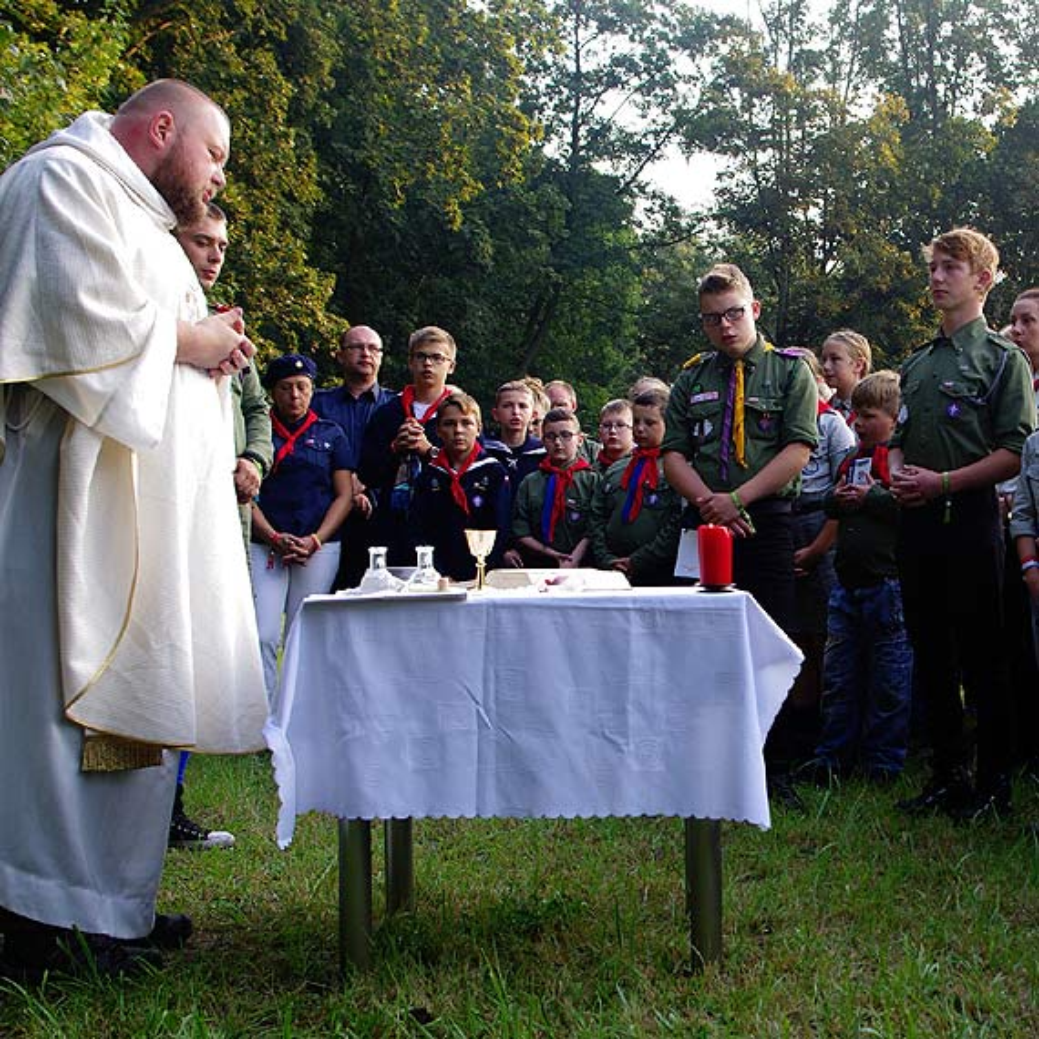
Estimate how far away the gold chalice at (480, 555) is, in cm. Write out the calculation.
Edges: (481, 529), (479, 590)
Real size ≈ 17.7 cm
Apparent size = √((481 - 479)² + (590 - 529)²) = 61 px
Focal length ≈ 1300 px
Distance = focal length × real size / apparent size = 1300 × 17.7 / 61 = 377.2 cm
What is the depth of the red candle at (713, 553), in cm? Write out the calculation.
Edges: (714, 524), (714, 591)
Real size ≈ 17.7 cm
Apparent size = 591 - 524 = 67 px
Distance = focal length × real size / apparent size = 1300 × 17.7 / 67 = 343.4 cm
